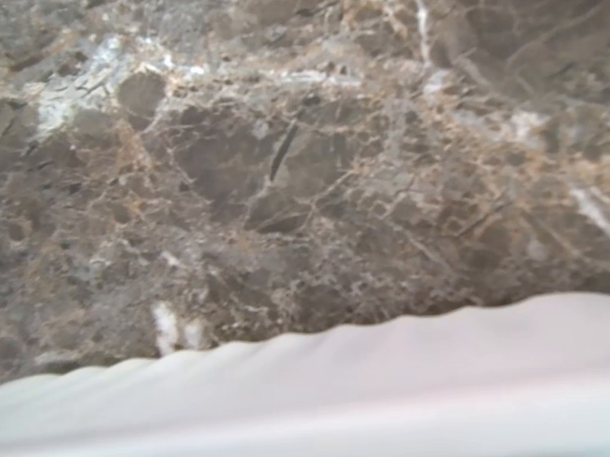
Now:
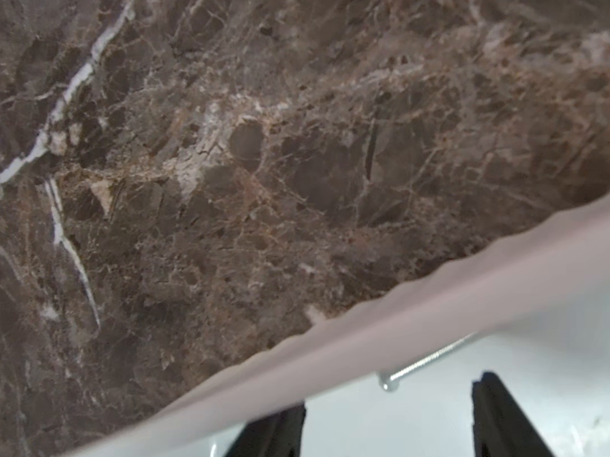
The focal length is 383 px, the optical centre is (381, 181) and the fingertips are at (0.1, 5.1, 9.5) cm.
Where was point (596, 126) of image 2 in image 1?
[506, 198]
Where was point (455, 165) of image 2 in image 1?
[365, 194]
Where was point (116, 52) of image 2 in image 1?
out of view
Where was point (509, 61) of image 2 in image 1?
[443, 109]
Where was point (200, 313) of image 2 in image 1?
[15, 278]
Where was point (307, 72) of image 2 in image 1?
[236, 44]
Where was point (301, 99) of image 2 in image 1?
[221, 71]
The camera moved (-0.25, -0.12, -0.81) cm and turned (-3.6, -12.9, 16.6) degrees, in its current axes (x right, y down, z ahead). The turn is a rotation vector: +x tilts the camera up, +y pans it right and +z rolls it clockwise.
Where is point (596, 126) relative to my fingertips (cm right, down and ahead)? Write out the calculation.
In image 1: (506, 198)
Lens distortion: small, but non-square pixels can throw off triangulation
Depth by eye ≈ 9.8 cm
Right of the camera = (x - centre x) · depth / focal length = (596 - 381) · 9.8 / 383 = 5.5 cm
Down from the camera = (y - centre y) · depth / focal length = (126 - 181) · 9.8 / 383 = -1.4 cm
From the fingertips = (right, down, depth) - fingertips = (5.5, -1.4, 9.8) - (0.1, 5.1, 9.5) = (5.4, -6.5, 0.3) cm
Between the fingers? no
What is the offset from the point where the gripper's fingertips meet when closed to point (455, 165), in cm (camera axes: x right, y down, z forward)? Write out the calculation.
In image 1: (365, 194)
Lens distortion: small
With the camera's turn undone = (365, 194) rotated by (3.6, 12.9, -16.6) degrees = (452, 162)
Parallax in x = 452 - 455 = -3 px, too small to triangulate
Depth by eye ≈ 11.3 cm
Right of the camera = (x - centre x) · depth / focal length = (455 - 381) · 11.3 / 383 = 2.2 cm
Down from the camera = (y - centre y) · depth / focal length = (165 - 181) · 11.3 / 383 = -0.5 cm
From the fingertips = (right, down, depth) - fingertips = (2.2, -0.5, 11.3) - (0.1, 5.1, 9.5) = (2.1, -5.6, 1.8) cm
Between the fingers? no
